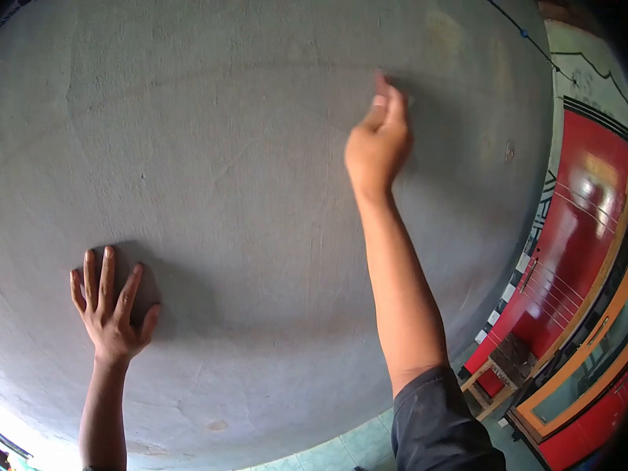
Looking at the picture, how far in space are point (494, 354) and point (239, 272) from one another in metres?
1.29

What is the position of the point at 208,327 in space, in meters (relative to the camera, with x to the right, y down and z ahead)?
(-0.158, 0.139, 0.321)

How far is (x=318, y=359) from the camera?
1.634ft

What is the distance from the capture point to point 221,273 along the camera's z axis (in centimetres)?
29.4

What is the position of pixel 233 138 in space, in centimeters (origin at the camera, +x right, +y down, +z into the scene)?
(-8.3, -10.3, 22.8)

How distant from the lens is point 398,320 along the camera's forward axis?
0.874ft

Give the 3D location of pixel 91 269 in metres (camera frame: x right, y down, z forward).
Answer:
(-0.261, 0.038, 0.192)

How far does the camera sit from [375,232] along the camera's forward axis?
0.28 meters

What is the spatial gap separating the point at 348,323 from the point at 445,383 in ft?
0.92

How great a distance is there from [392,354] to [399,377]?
0.03 m

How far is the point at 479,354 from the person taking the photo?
1.20 m

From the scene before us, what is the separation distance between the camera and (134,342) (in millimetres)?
237

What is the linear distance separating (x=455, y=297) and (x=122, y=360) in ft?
3.17

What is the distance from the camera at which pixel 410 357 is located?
0.25m

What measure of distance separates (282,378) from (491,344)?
1481 mm

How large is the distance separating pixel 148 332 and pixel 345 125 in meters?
0.38

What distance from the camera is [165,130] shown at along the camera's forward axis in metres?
0.19

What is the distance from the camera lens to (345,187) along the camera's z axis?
12.83 inches
